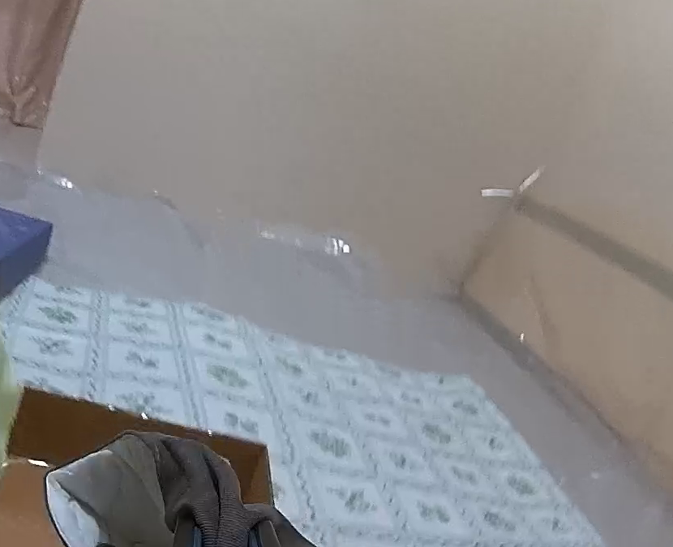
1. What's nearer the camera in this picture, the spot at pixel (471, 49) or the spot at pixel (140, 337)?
The spot at pixel (140, 337)
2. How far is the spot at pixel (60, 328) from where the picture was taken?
619mm
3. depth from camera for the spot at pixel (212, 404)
593mm
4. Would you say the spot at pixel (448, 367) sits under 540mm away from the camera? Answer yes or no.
No
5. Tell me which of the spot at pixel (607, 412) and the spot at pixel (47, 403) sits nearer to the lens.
The spot at pixel (47, 403)
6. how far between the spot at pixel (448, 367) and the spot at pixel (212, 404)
559mm
